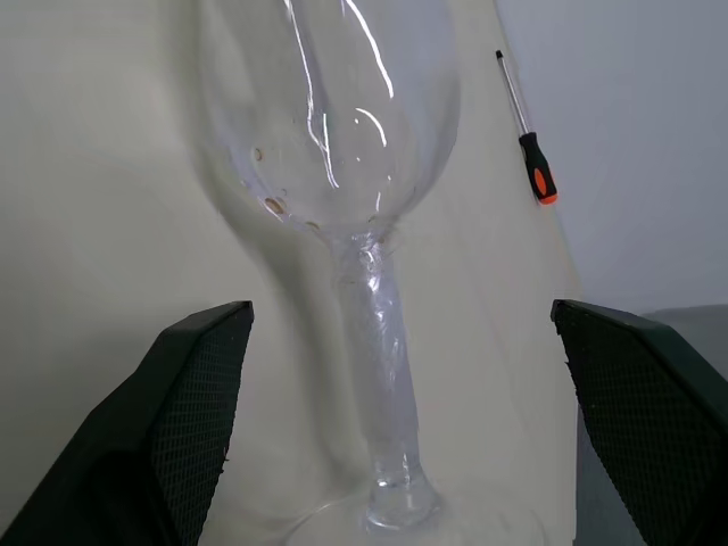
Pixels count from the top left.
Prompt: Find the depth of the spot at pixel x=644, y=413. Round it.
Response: 7cm or so.

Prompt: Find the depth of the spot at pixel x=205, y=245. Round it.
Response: 12cm or so.

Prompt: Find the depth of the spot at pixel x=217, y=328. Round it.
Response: 8cm or so.

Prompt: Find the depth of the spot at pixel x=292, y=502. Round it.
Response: 12cm or so.

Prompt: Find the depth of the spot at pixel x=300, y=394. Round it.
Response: 13cm or so.

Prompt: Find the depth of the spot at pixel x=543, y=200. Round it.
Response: 52cm or so.

